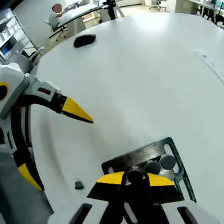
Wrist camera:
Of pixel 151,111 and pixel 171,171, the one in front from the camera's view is pixel 171,171.
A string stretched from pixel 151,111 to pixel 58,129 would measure 0.212 metres.
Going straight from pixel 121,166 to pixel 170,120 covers 0.126 metres.
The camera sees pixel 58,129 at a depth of 0.242 metres.
